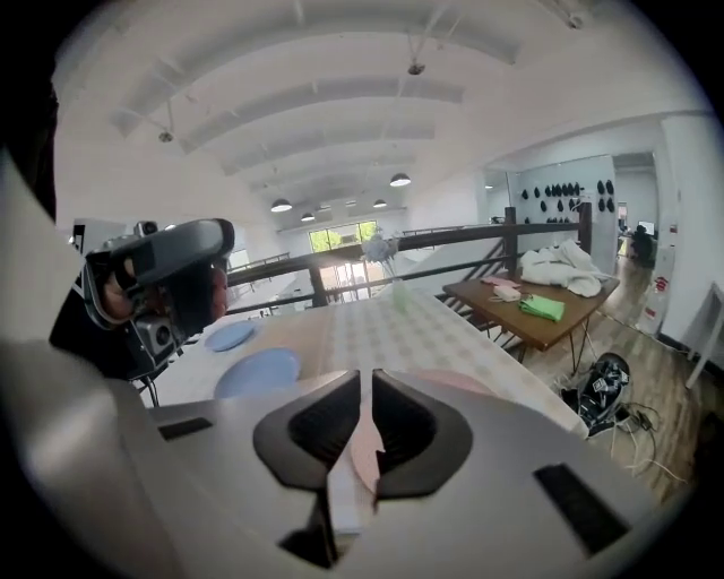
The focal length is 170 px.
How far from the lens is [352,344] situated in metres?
0.514

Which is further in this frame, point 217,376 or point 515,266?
point 515,266

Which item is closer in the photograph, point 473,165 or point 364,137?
point 473,165

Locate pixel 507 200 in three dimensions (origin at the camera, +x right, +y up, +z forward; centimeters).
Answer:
(383.7, 236.1, 356.3)

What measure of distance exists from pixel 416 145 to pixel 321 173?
117.92 inches

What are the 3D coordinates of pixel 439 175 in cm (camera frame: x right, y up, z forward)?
(201.3, 306.7, 399.5)

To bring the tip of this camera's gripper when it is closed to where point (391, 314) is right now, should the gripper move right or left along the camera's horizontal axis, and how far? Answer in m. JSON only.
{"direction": "right", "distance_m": 0.108}

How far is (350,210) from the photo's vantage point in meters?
6.675

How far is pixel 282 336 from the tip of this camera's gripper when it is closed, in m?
0.624

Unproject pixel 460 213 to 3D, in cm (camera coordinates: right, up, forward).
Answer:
(244.9, 192.1, 388.4)

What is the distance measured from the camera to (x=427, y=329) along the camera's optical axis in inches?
20.35

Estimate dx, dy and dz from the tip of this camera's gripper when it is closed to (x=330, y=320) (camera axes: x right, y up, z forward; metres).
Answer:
(-0.139, -0.085, 0.589)

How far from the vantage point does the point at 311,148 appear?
11.241 ft

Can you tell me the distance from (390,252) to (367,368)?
0.355 m

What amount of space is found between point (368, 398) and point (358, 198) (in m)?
7.258

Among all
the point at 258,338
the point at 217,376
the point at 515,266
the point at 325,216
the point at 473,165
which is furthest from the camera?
the point at 325,216

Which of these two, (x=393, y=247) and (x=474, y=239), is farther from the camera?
(x=474, y=239)

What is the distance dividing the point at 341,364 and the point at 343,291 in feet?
1.965

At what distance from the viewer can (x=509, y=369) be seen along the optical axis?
0.288 m

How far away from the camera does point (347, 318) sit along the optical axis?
0.688 meters

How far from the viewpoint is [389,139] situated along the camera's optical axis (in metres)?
3.543

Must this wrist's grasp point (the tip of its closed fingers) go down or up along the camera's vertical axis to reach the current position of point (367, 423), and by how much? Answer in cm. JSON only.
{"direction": "down", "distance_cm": 19.4}

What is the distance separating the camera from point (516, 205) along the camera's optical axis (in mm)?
3393

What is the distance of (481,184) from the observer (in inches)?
126.41

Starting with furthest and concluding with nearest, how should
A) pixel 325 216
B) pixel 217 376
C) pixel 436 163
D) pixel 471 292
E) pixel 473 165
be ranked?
pixel 325 216, pixel 436 163, pixel 473 165, pixel 471 292, pixel 217 376

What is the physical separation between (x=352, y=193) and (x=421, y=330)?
703.7cm

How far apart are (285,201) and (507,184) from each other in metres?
5.723
